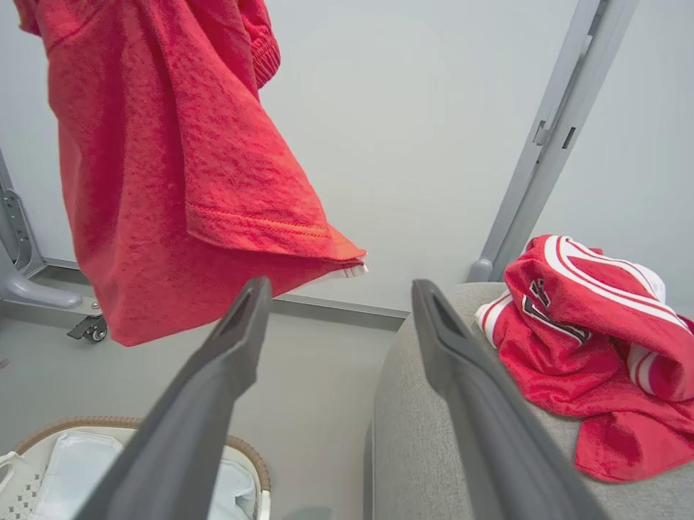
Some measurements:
Question: Which sits further from the lens, the point at (591, 157) or the hanging garment at (176, 180)?
Answer: the point at (591, 157)

Question: So how far away from us is the jersey at (596, 325) in this picture in cm? No need to be exact. Write numbers in words.
Answer: twenty-six centimetres

Question: How distant is the hanging garment at (176, 180) from the point at (32, 229) in cm? No need to be exact. Write numbers in words.
Answer: eighty-one centimetres

Question: Which would the camera see as farther away: the point at (45, 184) or the point at (475, 414)?
Answer: the point at (45, 184)

Question: The jersey at (596, 325) is how far from the point at (382, 242) in cm? No need to be exact. Write numbers in words.
Answer: forty-six centimetres

Question: What's the distance to the point at (382, 242) from the camera position in cm? No need to be exact. Write numbers in words.
Answer: seventy centimetres

